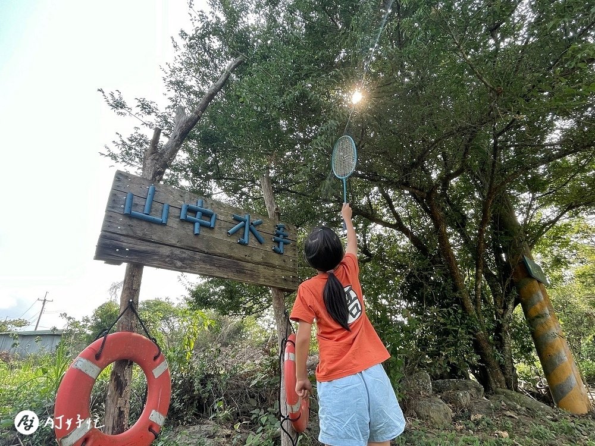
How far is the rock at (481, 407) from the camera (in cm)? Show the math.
Opposite edges: (470, 406), (493, 406)
Real span: about 29.5 cm
Span in pixels = 493 - 470 = 23 px
Focal length: about 300 px
Distance from the camera = focal length * real span / span in pixels = 300 * 29.5 / 23 = 384.8 cm
